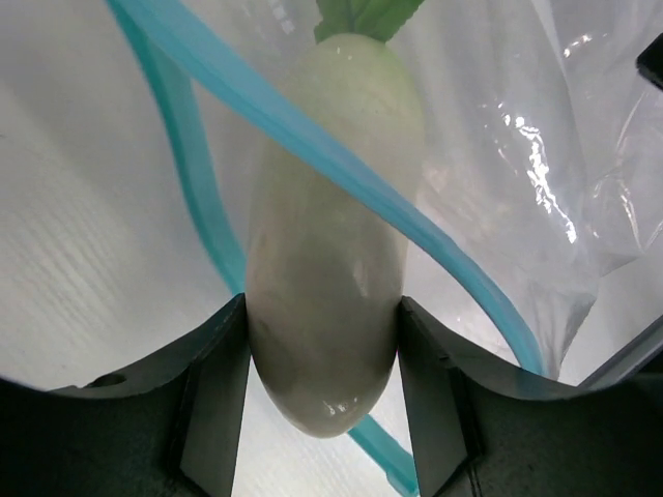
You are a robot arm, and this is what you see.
> Can you measure point (452, 409) to point (227, 185)? Answer in inches.
5.1 inches
> Is it the case that point (310, 218) lies farther from the camera than point (452, 409)? (yes/no)
Yes
> camera to point (115, 400) distance pls
Answer in inches.
2.0 inches
> What is the distance between the camera and point (428, 111)? Answer in inches.
7.9 inches
